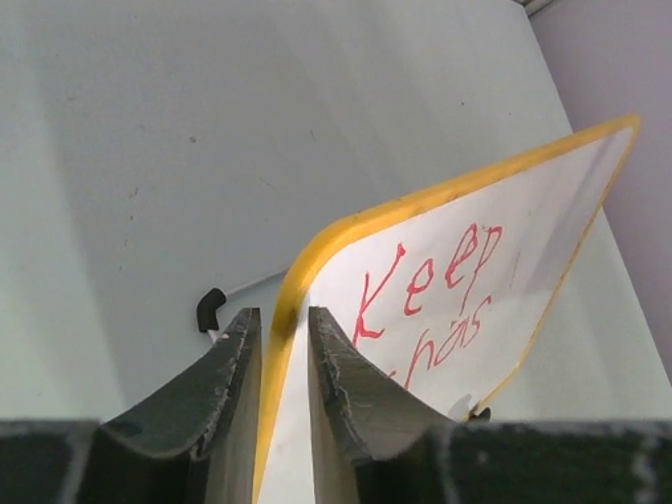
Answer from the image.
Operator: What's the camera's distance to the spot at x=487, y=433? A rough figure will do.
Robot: around 35 mm
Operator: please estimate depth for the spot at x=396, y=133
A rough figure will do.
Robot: around 495 mm
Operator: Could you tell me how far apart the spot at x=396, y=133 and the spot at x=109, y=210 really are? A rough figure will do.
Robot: around 276 mm
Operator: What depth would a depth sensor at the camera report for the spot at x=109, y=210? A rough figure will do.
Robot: around 294 mm
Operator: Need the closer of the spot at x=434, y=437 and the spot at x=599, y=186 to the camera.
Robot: the spot at x=434, y=437
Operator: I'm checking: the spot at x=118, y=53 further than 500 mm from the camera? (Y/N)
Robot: N
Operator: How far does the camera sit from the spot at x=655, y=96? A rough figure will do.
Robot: around 736 mm
